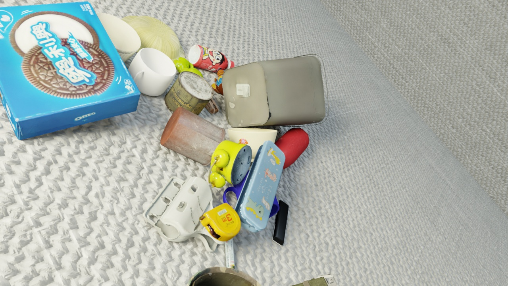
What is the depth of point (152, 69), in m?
0.770
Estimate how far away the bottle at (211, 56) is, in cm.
103.2
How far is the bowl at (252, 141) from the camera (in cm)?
87.1
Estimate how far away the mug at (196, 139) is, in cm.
76.5
